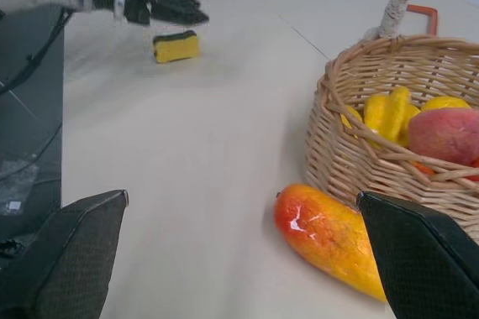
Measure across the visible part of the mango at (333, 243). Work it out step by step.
Actual size ≈ 5.1 cm
Opposite edges: (319, 269), (353, 210)
Size in the image = √((353 − 319)² + (269 − 210)²) = 68 px
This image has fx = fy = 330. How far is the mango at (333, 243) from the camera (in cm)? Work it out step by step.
Depth = focal length × actual size ÷ size in the image = 330 × 5.1 ÷ 68 = 24.7 cm
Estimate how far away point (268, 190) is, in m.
0.326
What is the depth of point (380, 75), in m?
0.353
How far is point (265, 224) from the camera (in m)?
0.300
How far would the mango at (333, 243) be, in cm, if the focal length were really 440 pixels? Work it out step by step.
Depth = focal length × actual size ÷ size in the image = 440 × 5.1 ÷ 68 = 33.0 cm
